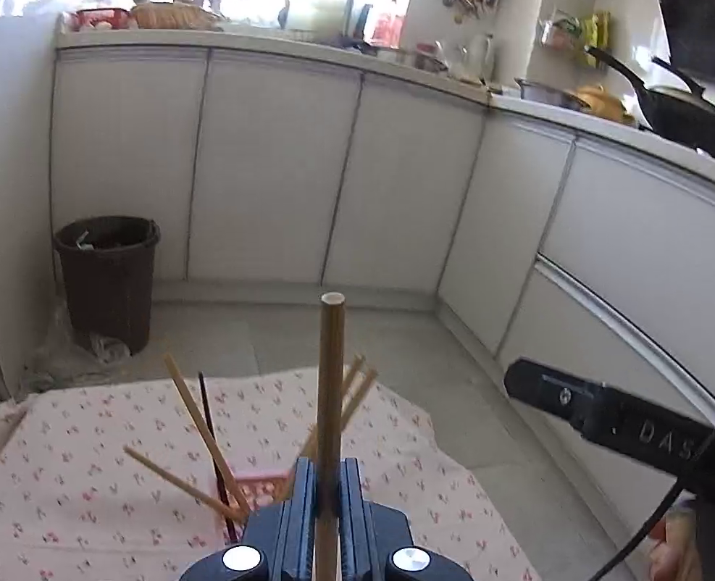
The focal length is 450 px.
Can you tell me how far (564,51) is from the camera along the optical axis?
138.1 cm

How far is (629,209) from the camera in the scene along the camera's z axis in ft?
2.608

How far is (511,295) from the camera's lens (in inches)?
45.04

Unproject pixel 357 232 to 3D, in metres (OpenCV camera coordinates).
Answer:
(0.001, -0.173, 1.319)

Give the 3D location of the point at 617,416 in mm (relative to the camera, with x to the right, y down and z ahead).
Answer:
(88, 38, 127)

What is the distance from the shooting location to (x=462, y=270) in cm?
137.4

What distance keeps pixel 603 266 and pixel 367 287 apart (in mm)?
756

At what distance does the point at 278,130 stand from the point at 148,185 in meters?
0.367

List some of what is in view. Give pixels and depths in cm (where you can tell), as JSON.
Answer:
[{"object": "wooden chopstick", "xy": [332, 382]}, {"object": "pink lattice basket", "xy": [257, 480], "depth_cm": 33.8}]

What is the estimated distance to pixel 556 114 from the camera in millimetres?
963

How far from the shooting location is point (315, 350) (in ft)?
3.933

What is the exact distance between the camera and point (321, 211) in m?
1.255

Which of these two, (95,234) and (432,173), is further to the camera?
(432,173)

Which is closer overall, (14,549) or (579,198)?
(14,549)

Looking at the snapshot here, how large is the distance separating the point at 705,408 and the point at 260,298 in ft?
3.886

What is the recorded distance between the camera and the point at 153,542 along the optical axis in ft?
1.120

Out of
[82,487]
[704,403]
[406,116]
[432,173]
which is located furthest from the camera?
[432,173]

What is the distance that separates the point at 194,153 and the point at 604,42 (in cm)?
149.3
